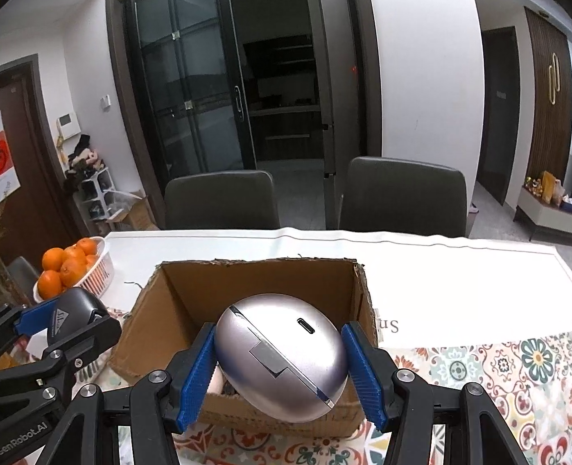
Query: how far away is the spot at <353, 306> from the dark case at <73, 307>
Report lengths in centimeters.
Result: 26.1 cm.
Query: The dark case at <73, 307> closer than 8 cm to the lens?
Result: No.
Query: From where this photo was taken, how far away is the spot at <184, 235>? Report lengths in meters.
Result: 0.633 m.
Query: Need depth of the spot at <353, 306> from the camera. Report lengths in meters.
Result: 0.265 m.
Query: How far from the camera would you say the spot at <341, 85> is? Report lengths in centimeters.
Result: 124.7 cm.
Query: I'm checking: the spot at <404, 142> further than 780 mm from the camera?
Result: Yes.
